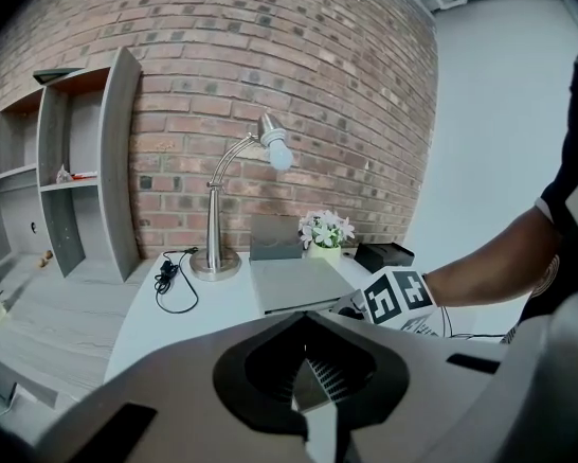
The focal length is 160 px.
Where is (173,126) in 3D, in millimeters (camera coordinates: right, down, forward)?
(-338, -301, 364)

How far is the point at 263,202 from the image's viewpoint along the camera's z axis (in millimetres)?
543

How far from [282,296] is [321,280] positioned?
0.411 feet

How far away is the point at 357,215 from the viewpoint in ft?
2.323

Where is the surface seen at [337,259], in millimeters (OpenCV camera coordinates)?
(176, 102, 565)

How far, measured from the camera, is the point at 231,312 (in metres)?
0.326

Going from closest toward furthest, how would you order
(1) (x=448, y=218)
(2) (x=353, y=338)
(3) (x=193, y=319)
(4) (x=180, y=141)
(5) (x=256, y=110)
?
1. (2) (x=353, y=338)
2. (3) (x=193, y=319)
3. (4) (x=180, y=141)
4. (5) (x=256, y=110)
5. (1) (x=448, y=218)

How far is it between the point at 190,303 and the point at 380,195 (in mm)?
860

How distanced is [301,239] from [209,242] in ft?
0.907

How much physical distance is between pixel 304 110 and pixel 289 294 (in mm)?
562

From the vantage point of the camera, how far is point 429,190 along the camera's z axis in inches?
30.28

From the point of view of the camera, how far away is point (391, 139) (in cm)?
61.1

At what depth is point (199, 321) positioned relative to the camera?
0.284 meters

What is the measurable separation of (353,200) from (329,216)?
0.247 metres

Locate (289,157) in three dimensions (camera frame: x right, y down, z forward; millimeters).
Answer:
(0, -153, 314)

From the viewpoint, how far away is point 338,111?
0.497 m

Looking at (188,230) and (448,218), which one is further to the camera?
(448,218)

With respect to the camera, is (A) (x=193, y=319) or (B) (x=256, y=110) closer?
(A) (x=193, y=319)

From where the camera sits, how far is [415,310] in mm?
132

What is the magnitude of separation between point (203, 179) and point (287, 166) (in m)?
0.289

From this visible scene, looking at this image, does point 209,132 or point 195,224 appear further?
point 195,224

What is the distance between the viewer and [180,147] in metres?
0.395

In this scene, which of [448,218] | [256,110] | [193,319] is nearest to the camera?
[193,319]
